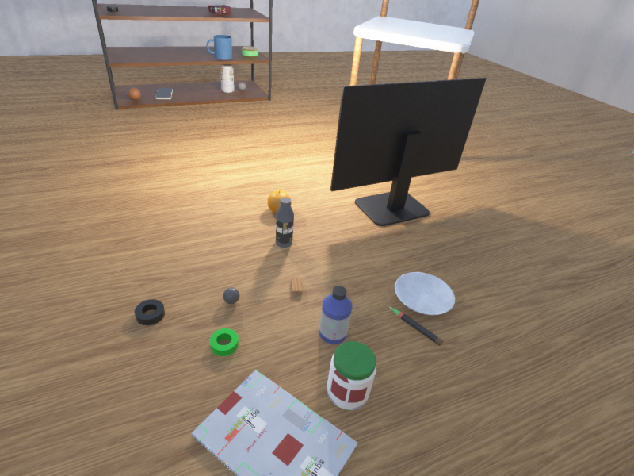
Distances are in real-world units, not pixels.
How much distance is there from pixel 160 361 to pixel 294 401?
29.1cm

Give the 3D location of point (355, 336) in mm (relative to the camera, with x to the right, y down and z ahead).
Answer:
(88, 226, 922)

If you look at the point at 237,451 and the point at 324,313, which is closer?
the point at 237,451

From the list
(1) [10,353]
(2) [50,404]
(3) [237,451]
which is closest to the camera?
(3) [237,451]

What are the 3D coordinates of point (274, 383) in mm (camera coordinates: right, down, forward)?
(-84, 289, 798)

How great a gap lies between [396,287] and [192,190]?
2.542 ft

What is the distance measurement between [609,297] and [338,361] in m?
0.851

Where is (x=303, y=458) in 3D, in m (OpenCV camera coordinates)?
(-0.022, 0.377, 0.688)

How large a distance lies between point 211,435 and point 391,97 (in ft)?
3.055

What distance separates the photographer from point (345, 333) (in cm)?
89.4

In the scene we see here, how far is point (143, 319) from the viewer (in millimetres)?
888

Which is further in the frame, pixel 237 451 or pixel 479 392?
pixel 479 392

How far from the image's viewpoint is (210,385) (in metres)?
0.793

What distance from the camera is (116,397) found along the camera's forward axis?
0.757m

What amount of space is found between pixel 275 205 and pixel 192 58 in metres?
1.153

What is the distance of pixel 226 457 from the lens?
67.9cm

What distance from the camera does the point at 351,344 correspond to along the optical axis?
0.766m

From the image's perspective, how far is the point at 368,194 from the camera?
1.449 meters

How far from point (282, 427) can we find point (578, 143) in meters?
2.085

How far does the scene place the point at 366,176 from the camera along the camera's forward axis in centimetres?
124.6

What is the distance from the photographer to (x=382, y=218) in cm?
131.2

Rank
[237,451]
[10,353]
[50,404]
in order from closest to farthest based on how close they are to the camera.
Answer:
[237,451] < [50,404] < [10,353]
